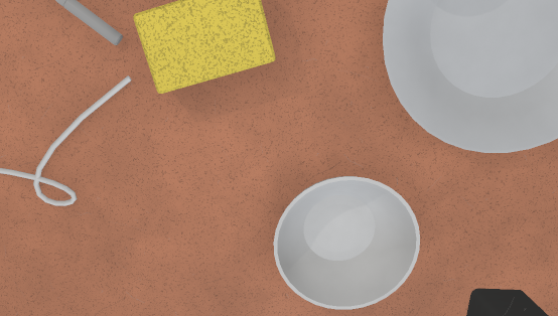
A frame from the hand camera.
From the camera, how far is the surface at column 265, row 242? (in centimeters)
45.2

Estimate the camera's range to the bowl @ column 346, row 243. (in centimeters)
45.1

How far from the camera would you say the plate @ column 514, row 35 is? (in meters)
0.412

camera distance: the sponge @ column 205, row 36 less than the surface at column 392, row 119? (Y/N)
Y

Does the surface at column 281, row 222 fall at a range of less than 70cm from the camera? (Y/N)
Y

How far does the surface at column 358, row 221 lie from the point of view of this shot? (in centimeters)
44.6

